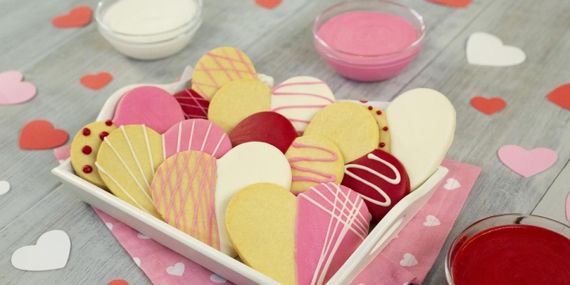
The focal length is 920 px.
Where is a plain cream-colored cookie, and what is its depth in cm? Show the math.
Location: (347, 129)
Endpoints: (315, 115), (378, 143)
Span in pixels = √((378 - 315)² + (143 - 115)²) = 69 px
Physical span ≈ 4.4 cm
Distance from the camera = focal length · physical span / span in pixels = 920 · 4.4 / 69 = 58.7 cm
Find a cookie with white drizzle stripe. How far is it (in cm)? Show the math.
Location: (131, 164)
Endpoints: (127, 125), (136, 207)
Span in pixels = √((136 - 127)² + (207 - 125)²) = 82 px
Physical span ≈ 5.1 cm
Distance from the camera = focal length · physical span / span in pixels = 920 · 5.1 / 82 = 57.2 cm
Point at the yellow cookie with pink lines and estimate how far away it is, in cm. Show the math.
Location: (188, 195)
Endpoints: (176, 153), (202, 241)
Span in pixels = √((202 - 176)² + (241 - 153)²) = 92 px
Physical span ≈ 5.5 cm
Distance from the camera = focal length · physical span / span in pixels = 920 · 5.5 / 92 = 55.0 cm
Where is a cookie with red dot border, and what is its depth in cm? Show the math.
Location: (89, 150)
Endpoints: (84, 178), (96, 122)
Span in pixels = √((96 - 84)² + (178 - 122)²) = 57 px
Physical span ≈ 3.6 cm
Distance from the camera = focal length · physical span / span in pixels = 920 · 3.6 / 57 = 58.1 cm
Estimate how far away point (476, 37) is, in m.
0.736
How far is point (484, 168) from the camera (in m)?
0.612
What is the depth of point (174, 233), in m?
0.528
